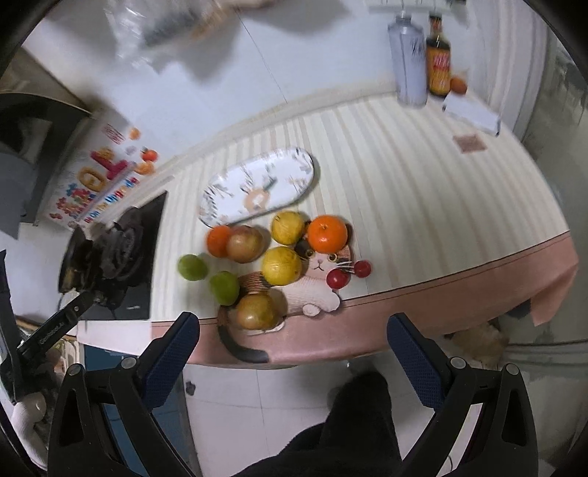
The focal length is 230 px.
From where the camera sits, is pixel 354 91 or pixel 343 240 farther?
pixel 354 91

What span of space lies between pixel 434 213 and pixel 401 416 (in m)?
1.007

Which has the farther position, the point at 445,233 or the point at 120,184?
the point at 120,184

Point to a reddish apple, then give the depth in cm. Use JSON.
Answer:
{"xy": [244, 243], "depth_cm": 37.2}

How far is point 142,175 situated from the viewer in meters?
0.638

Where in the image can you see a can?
(408, 62)

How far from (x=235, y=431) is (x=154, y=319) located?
1056mm

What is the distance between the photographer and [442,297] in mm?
282

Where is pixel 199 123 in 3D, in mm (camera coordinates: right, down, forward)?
(-254, -345, 512)

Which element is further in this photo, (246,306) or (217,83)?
(217,83)

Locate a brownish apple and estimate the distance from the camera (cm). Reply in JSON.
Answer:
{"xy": [256, 311], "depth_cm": 31.9}

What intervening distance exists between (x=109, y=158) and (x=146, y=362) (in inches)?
30.79

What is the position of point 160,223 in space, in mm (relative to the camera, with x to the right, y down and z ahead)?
(-384, -77, 583)

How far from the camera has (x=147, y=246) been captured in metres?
0.565

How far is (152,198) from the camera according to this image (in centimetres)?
65.8

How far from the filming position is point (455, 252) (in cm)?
29.5

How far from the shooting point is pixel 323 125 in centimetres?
49.0

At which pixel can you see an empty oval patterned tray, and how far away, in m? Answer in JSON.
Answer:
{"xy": [257, 185], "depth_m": 0.477}

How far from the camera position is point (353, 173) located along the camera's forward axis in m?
0.411

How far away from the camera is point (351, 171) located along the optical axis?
41.5 cm

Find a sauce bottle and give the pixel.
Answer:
[438,62]

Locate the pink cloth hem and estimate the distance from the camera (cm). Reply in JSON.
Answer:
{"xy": [420, 304], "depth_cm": 29.2}

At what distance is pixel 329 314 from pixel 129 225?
68.5 cm
